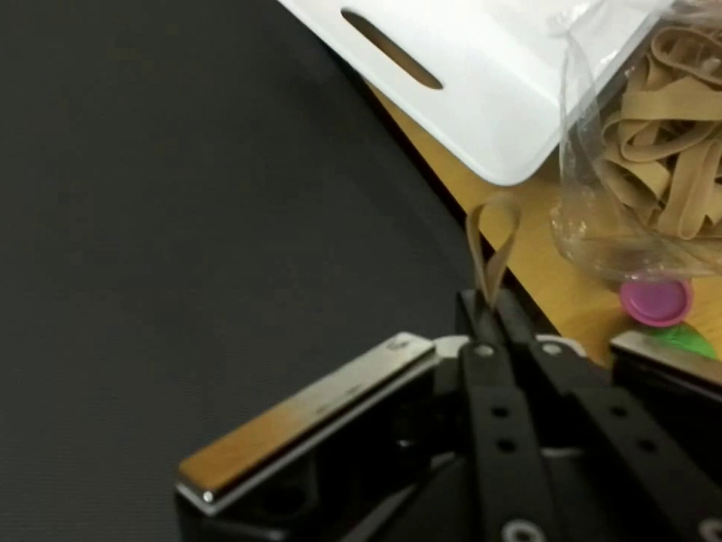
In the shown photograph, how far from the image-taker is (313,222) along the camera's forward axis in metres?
0.513

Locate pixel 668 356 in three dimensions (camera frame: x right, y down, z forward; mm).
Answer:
(67, 19, 117)

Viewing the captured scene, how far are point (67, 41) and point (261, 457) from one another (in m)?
0.504

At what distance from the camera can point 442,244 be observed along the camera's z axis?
56.5cm

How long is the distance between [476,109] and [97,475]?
367mm

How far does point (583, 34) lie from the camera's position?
0.844 feet

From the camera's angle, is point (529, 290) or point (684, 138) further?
point (529, 290)

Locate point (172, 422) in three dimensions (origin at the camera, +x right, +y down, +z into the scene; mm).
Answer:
(-136, 110, 410)

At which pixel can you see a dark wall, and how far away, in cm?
[139,226], 44.5 cm

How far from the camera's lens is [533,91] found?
454 mm

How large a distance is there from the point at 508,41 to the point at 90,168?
1.162 ft

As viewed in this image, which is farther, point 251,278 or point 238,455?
point 251,278

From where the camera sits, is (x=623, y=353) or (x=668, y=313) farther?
(x=668, y=313)

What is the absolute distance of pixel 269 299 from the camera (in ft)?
1.535

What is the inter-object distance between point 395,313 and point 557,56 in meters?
0.262

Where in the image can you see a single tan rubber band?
(492, 278)

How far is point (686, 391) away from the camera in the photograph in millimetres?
109

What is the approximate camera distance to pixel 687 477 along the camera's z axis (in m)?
0.076

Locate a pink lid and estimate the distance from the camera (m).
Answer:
(656,302), 0.410 m

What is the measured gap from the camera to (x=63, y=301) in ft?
1.336
